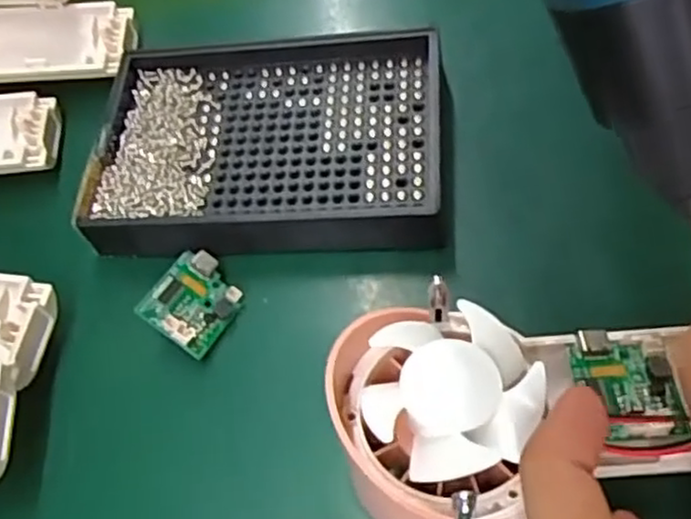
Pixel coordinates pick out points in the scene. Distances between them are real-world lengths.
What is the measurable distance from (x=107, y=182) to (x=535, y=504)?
0.683 ft

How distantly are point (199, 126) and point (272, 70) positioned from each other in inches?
1.56

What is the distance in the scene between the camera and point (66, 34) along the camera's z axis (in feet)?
1.09

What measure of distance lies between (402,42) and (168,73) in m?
0.10

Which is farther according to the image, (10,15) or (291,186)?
(10,15)

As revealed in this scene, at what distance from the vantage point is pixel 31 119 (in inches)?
12.06

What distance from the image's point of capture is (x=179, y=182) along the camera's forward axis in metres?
0.28

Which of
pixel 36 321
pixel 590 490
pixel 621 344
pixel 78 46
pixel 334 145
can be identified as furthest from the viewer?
pixel 78 46

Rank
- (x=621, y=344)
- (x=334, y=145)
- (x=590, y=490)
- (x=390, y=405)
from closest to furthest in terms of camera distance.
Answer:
(x=590, y=490), (x=390, y=405), (x=621, y=344), (x=334, y=145)

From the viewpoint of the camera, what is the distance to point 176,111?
0.30 metres

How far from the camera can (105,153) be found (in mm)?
285

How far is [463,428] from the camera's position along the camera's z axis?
0.18 m

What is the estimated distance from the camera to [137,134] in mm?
293

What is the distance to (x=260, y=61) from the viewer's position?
0.30 meters

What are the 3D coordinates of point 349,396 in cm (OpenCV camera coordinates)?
(0.1, 4.0, 20.8)

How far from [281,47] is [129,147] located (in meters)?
0.08

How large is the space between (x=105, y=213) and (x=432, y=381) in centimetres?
15.4

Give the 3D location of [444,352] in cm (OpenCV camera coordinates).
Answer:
(2.7, 2.5, 19.4)

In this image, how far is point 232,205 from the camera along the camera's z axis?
0.897 feet

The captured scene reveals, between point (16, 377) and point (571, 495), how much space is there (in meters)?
0.18

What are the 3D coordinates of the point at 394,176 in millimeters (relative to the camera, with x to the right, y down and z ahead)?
(18, -31, 267)

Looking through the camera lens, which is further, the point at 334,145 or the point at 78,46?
the point at 78,46

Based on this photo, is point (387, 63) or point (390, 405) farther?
point (387, 63)
